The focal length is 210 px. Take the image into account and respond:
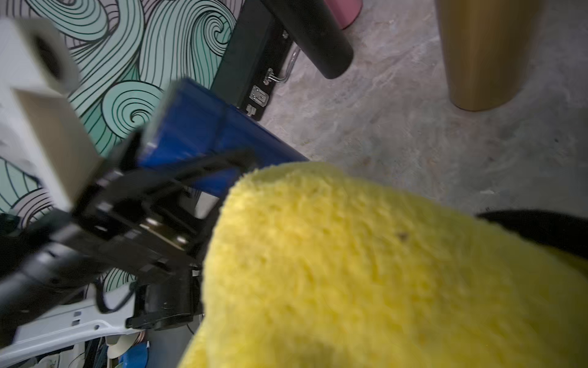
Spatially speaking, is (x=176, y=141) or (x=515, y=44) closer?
(x=176, y=141)

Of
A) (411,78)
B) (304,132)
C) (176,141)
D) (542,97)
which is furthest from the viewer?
(304,132)

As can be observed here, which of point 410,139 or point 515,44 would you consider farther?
point 410,139

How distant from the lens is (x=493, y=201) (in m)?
0.21

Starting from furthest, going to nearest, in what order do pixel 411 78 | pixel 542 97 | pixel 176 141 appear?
pixel 411 78, pixel 542 97, pixel 176 141

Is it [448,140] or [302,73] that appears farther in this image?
[302,73]

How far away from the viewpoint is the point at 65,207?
113 millimetres

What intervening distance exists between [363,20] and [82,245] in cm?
46.7

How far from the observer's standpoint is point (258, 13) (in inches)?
19.72

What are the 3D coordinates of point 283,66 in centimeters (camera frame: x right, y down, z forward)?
(-3.8, -25.8, 49.4)

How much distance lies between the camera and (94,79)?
17.40 inches

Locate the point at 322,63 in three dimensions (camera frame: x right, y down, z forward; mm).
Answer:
(39, -190, 355)

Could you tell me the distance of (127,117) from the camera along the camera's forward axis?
49.5 centimetres

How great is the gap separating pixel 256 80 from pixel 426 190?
0.40 meters

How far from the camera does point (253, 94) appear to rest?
18.15 inches

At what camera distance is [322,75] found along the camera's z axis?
40.7cm

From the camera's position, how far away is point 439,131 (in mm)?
257

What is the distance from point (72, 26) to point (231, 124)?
21.59 inches

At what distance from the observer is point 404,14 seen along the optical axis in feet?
1.06

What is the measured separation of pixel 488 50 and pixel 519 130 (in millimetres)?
101

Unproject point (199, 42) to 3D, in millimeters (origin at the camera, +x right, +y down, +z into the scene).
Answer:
(-268, -348, 552)

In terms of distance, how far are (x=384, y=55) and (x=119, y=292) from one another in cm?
55.2

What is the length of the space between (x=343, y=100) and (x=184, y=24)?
465 millimetres
